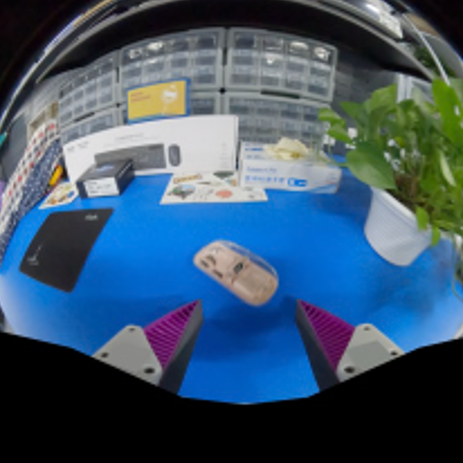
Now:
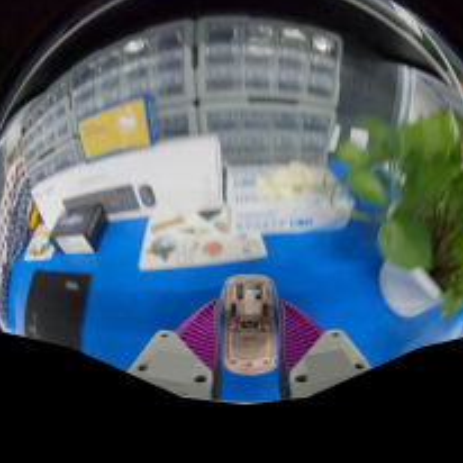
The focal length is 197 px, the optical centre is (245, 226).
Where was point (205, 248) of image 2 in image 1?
[218, 193]
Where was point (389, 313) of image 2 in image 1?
[376, 257]
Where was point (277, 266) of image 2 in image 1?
[275, 208]
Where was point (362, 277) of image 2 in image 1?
[349, 226]
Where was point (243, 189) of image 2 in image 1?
[253, 152]
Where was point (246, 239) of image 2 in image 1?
[251, 190]
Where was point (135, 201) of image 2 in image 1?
[163, 159]
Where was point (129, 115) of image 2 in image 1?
[172, 90]
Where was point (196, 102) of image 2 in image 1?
[222, 90]
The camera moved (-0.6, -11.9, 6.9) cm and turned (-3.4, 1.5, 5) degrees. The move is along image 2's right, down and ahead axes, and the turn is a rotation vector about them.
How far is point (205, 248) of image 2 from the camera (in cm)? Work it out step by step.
Match in image 1: (218, 193)
Lens distortion: small
Corrected for the turn = (218, 193) rotated by (3.4, -1.5, -5) degrees = (209, 183)
Shift in y = 183 − 248 = -65 px
Pixels from centre = 183 − 226 = -43 px
Depth = (focal length × move down − pixels from centre × move ahead) / shift = (197 × (-11.9) − (-43) × 6.9) / (-65) = (-2344.3 − (-296.7)) / (-65) = -2047.6 / (-65) = 31.5 cm
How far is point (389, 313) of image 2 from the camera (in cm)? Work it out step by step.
Match in image 1: (376, 257)
Lens distortion: too large to triangulate
Estimated depth ≈ 21.5 cm
